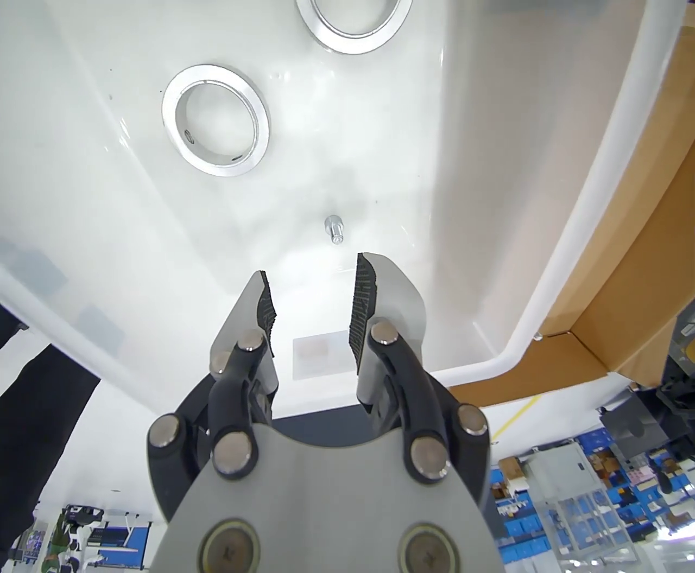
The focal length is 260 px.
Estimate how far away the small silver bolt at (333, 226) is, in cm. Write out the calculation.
Actual size ≈ 1.9 cm
Opposite edges: (333, 215), (333, 243)
Apparent size = 243 - 215 = 28 px
Distance from the camera = focal length · actual size / apparent size = 260 · 1.9 / 28 = 17.6 cm
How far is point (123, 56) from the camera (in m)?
0.111
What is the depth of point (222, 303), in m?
0.213
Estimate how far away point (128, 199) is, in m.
0.154
